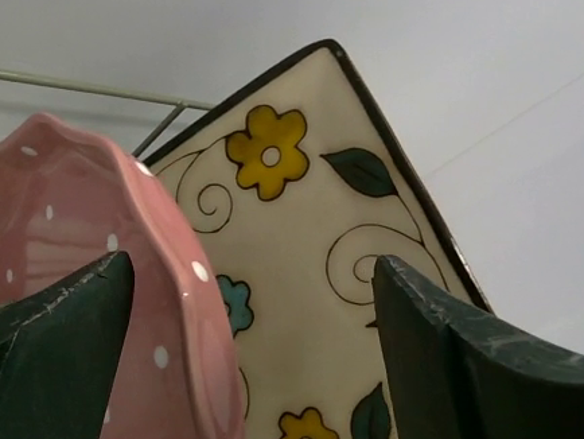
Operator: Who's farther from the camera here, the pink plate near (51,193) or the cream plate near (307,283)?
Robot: The cream plate.
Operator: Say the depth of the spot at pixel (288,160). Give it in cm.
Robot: 27.0 centimetres.
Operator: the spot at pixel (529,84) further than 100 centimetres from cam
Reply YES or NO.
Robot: NO.
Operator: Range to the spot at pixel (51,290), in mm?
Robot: 109 millimetres.
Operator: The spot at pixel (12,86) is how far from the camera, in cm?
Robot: 26.3 centimetres.
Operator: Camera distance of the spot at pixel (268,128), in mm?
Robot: 274 millimetres.
